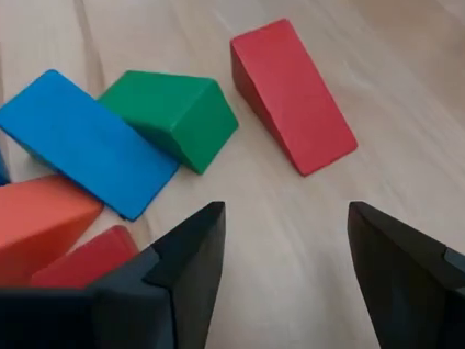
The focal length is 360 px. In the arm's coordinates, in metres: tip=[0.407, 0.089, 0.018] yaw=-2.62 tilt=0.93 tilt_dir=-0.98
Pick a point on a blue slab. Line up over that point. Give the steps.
Blue slab: at (57, 122)
Going straight down, the gripper lands at: (289, 240)
Gap right in the picture ≈ -0.086 m
Gap up in the picture ≈ 0.038 m
Picture right, in the arm's axes = (cos(yaw), sin(yaw)) = (cos(-2.62), sin(-2.62)) = (-0.867, -0.498)
Picture up, in the arm's axes = (-sin(yaw), cos(yaw)) = (0.498, -0.867)
Move = gap right · picture right + gap up · picture up = -0.086 · (-0.867, -0.498) + 0.038 · (0.498, -0.867) = (0.093, 0.010) m
Goal = tip + move = (0.407, 0.089) + (0.093, 0.010) = (0.500, 0.099) m
Distance to move = √(0.093² + 0.010²) = 0.094 m
Lined up before moving (within 0.02 m)? 0.094 ≥ 0.02, so no
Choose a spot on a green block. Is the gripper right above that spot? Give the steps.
Green block: at (171, 105)
Going straight down, the gripper lands at: (289, 240)
Gap right in the picture ≈ -0.043 m
Gap up in the picture ≈ 0.046 m
Picture right, in the arm's axes = (cos(yaw), sin(yaw)) = (cos(-2.62), sin(-2.62)) = (-0.867, -0.498)
Picture up, in the arm's axes = (-sin(yaw), cos(yaw)) = (0.498, -0.867)
Move = gap right · picture right + gap up · picture up = -0.043 · (-0.867, -0.498) + 0.046 · (0.498, -0.867) = (0.060, -0.018) m
Goal = tip + move = (0.407, 0.089) + (0.060, -0.018) = (0.467, 0.071) m
Distance to move = √(0.060² + (-0.018)²) = 0.063 m
Lined up (within 0.02 m)? 0.063 ≥ 0.02, so no
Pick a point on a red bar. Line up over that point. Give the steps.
Red bar: at (279, 81)
Going straight down, the gripper lands at: (289, 240)
Gap right in the picture ≈ -0.001 m
Gap up in the picture ≈ 0.062 m
Picture right, in the arm's axes = (cos(yaw), sin(yaw)) = (cos(-2.62), sin(-2.62)) = (-0.867, -0.498)
Picture up, in the arm's axes = (-sin(yaw), cos(yaw)) = (0.498, -0.867)
Move = gap right · picture right + gap up · picture up = -0.001 · (-0.867, -0.498) + 0.062 · (0.498, -0.867) = (0.032, -0.053) m
Goal = tip + move = (0.407, 0.089) + (0.032, -0.053) = (0.439, 0.036) m
Distance to move = √(0.032² + (-0.053)²) = 0.062 m
Lined up before moving (within 0.02 m)? 0.062 ≥ 0.02, so no
